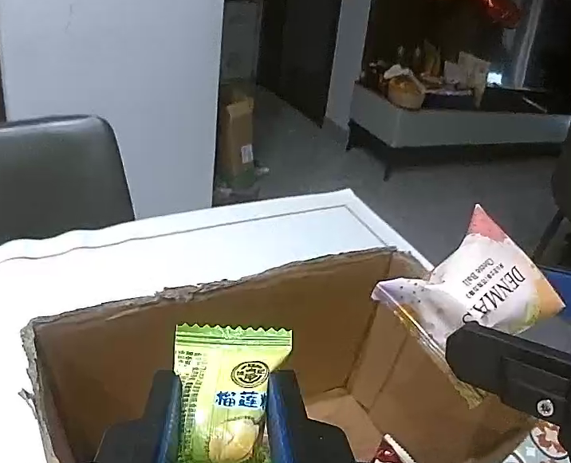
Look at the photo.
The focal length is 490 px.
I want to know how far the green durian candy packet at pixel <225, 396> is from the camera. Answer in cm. 12.0 cm.
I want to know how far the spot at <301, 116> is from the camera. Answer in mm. 3039 mm.
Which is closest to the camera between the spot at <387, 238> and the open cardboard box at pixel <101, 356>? The open cardboard box at pixel <101, 356>.
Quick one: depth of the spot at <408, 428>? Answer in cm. 33.2 cm.
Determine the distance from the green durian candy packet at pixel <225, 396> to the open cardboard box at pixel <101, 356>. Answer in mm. 152 mm.
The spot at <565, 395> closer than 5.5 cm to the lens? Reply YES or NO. NO.
